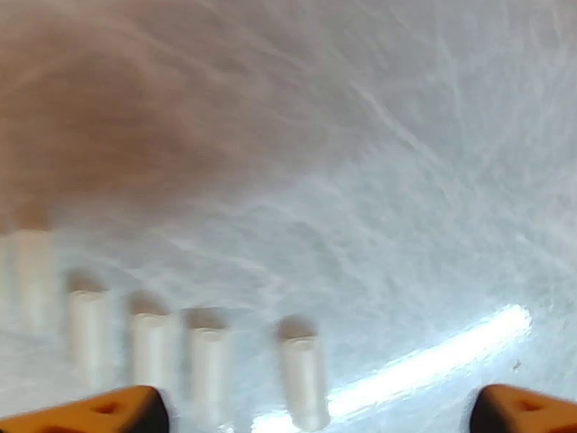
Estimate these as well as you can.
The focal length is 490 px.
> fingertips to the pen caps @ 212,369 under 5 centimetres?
no
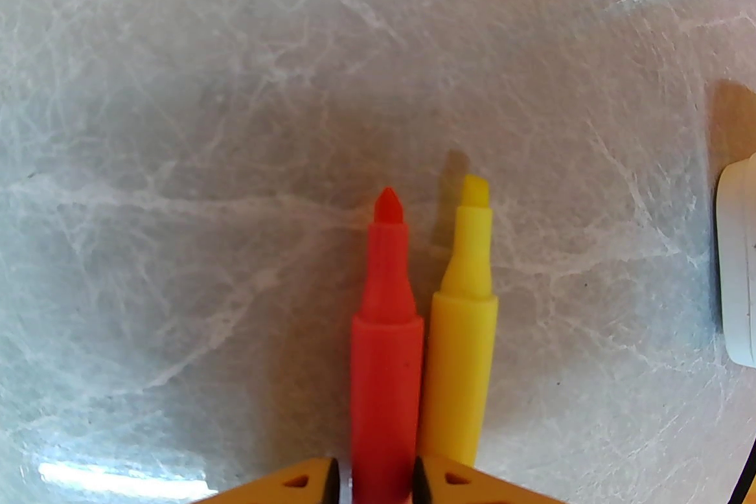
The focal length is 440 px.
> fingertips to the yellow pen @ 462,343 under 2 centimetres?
no
